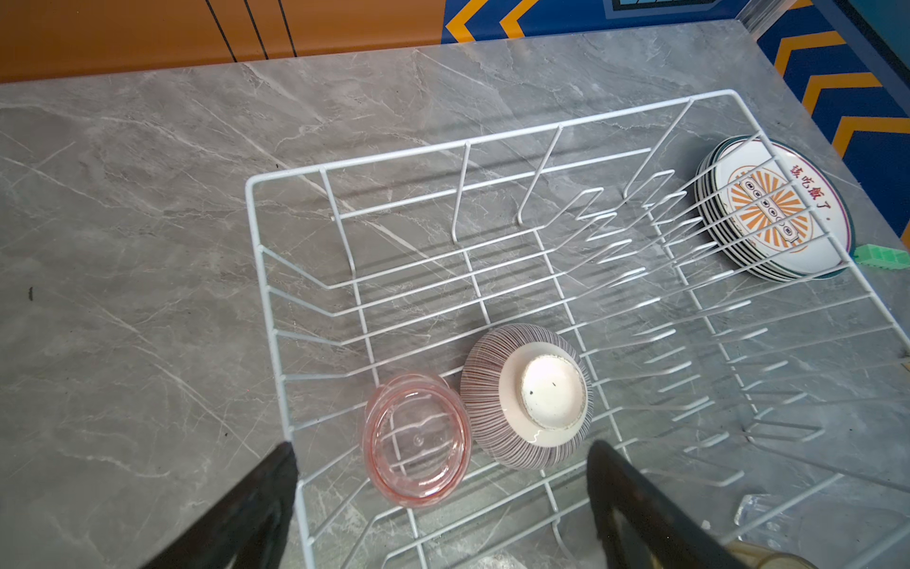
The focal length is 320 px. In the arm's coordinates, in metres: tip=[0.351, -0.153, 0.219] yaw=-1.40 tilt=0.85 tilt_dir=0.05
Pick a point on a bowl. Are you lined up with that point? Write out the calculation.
Bowl: pixel (526, 382)
Going straight down, the gripper lands at: (408, 430)
Gap right in the picture ≈ 0.078 m
Gap up in the picture ≈ 0.031 m
Picture right, in the arm's axes = (cos(yaw), sin(yaw)) = (cos(-1.40), sin(-1.40)) = (0.170, -0.985)
Picture up, in the arm's axes = (-sin(yaw), cos(yaw)) = (0.985, 0.170)
Move = gap right × picture right + gap up × picture up = 0.078 × (0.170, -0.985) + 0.031 × (0.985, 0.170) = (0.044, -0.072) m
Target = tip + move = (0.351, -0.153) + (0.044, -0.072) = (0.395, -0.225) m
Length of the move = √(0.044² + (-0.072)²) = 0.084 m
Lined up (within 0.02 m)? 0.084 ≥ 0.02, so no
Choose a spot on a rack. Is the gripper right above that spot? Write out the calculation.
Rack: pixel (548, 222)
Going straight down, the gripper lands at: (408, 430)
Gap right in the picture ≈ 0.155 m
Gap up in the picture ≈ 0.206 m
Picture right, in the arm's axes = (cos(yaw), sin(yaw)) = (cos(-1.40), sin(-1.40)) = (0.170, -0.985)
Picture up, in the arm's axes = (-sin(yaw), cos(yaw)) = (0.985, 0.170)
Move = gap right × picture right + gap up × picture up = 0.155 × (0.170, -0.985) + 0.206 × (0.985, 0.170) = (0.229, -0.118) m
Target = tip + move = (0.351, -0.153) + (0.229, -0.118) = (0.580, -0.271) m
Length of the move = √(0.229² + (-0.118)²) = 0.258 m
Lined up (within 0.02 m)? 0.258 ≥ 0.02, so no
